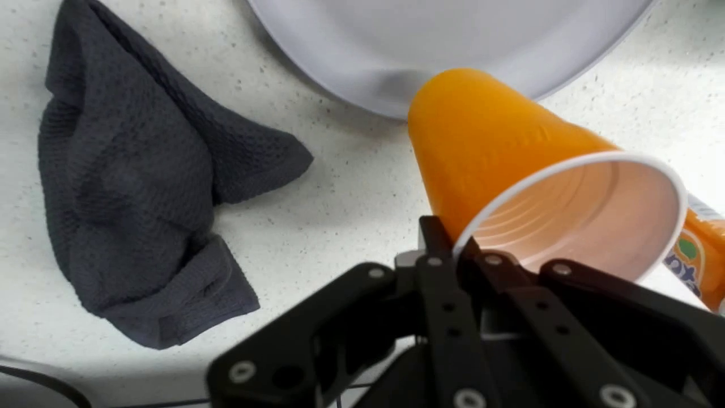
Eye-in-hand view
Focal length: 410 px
distance camera to the crumpled dark cloth seen at (124, 181) (inches): 8.8
the orange cup seen at (486, 124) camera depth (inches): 6.3
pixel (640, 183) z-depth (inches): 6.2
distance camera to pixel (328, 162) (inches): 12.0
range pixel (136, 33) to the crumpled dark cloth seen at (124, 181) (inches): 3.3
pixel (328, 162)–the orange cup seen at (486, 124) distance (inches): 6.4
sensor-to-pixel (614, 209) distance (inches): 6.8
d(pixel (486, 187), pixel (661, 88)) (inches): 10.1
